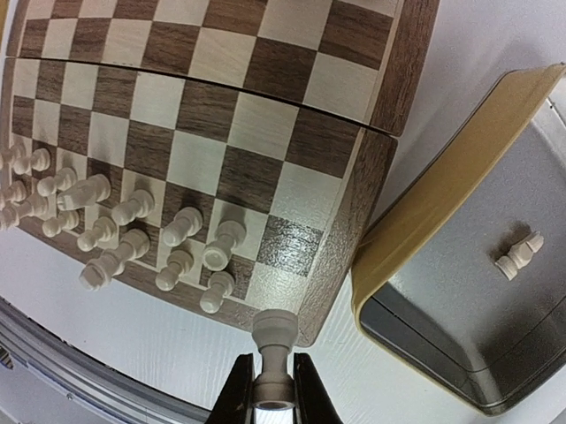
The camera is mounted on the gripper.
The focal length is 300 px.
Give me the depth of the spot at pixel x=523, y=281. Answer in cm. ~17.6 centimeters
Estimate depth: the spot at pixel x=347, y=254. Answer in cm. ~16.3 centimeters
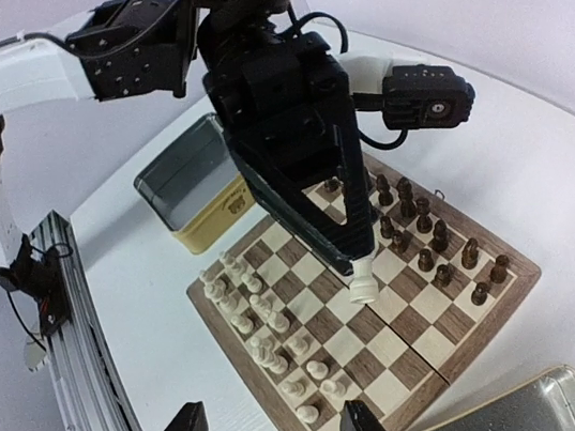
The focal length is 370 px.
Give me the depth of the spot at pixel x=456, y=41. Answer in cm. ~53.5 centimeters
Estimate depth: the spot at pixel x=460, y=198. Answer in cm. ~40.2 centimeters
